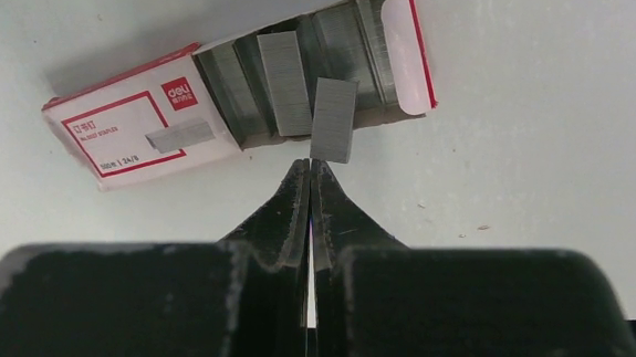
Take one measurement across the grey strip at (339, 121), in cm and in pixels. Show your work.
Actual size ≈ 1.3 cm
Edge pixels: (314, 118), (353, 123)
Apparent size = sqrt((353 - 314)^2 + (123 - 118)^2) = 39 px
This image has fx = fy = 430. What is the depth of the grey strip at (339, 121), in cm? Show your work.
Depth = focal length * actual size / apparent size = 430 * 1.3 / 39 = 14.3 cm
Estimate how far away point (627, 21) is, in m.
0.12
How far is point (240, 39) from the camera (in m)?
0.14
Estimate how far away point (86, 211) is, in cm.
19.5
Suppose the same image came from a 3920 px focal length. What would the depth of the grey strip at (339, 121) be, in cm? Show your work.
Depth = focal length * actual size / apparent size = 3920 * 1.3 / 39 = 130.7 cm
